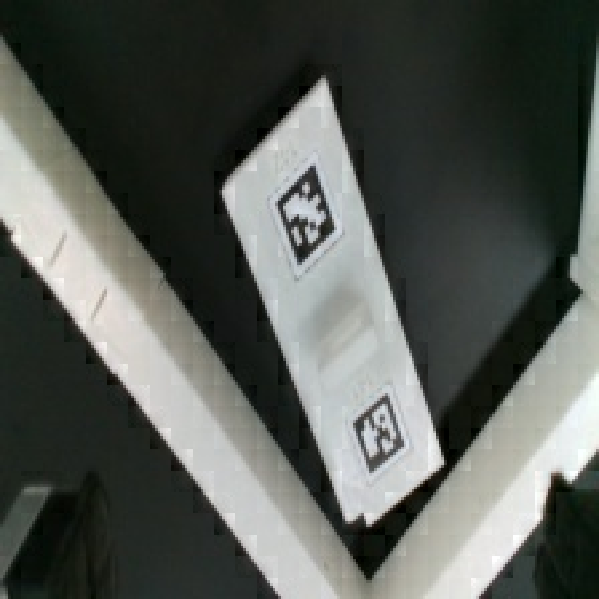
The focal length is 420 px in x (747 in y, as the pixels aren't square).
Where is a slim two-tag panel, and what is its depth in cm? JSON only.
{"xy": [335, 322], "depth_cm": 19.9}
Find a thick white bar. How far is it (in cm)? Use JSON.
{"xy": [135, 322], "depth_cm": 17.9}
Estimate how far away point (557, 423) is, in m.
0.193
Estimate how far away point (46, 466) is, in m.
0.227
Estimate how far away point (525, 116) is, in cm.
19.4
